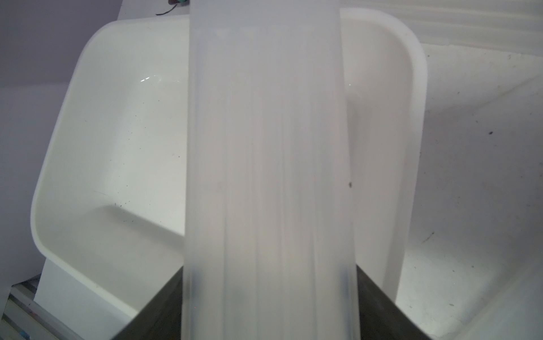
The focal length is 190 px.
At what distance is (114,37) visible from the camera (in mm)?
220

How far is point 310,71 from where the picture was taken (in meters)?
0.09

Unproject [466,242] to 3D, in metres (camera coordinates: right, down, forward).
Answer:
(0.161, 0.058, 0.154)

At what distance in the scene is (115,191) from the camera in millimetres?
269

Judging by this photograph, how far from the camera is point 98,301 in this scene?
0.26 metres

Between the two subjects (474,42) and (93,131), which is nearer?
(474,42)

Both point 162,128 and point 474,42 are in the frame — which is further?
point 162,128

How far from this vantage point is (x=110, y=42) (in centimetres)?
22.3

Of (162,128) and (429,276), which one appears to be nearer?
(429,276)

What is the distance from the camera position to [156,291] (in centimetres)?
18.9

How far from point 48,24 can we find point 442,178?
1.798 ft

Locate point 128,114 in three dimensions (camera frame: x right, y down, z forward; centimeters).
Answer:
(-20.8, -7.1, 28.3)

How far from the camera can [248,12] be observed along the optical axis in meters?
0.09

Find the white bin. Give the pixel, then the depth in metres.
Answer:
(88, 148), 0.248 metres

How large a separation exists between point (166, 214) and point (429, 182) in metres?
0.28

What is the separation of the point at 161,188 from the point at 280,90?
0.737 ft

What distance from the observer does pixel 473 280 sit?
5.88 inches

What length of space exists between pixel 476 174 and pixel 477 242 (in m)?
0.05
